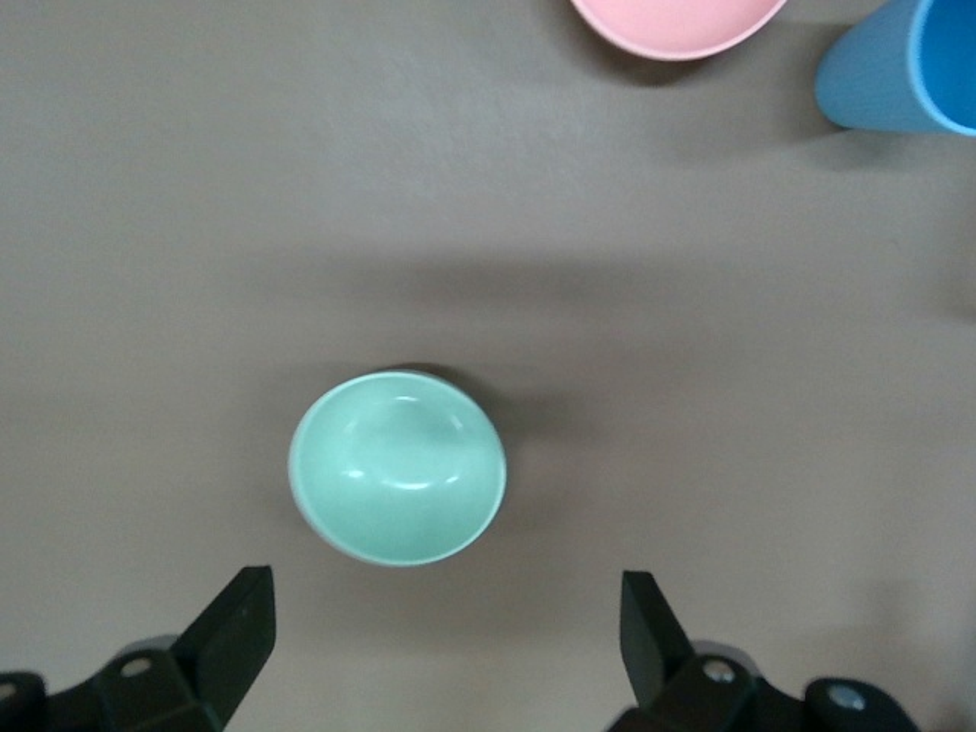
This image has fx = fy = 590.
On which side of the blue cup at (900, 69), right or left as the camera sees it, should a brace go so it doesn't tip when the gripper pushes it sideways?
right
If the blue cup at (900, 69) were pushed farther away from the gripper in the camera view, which side of the gripper would it end up on, right or left?
right
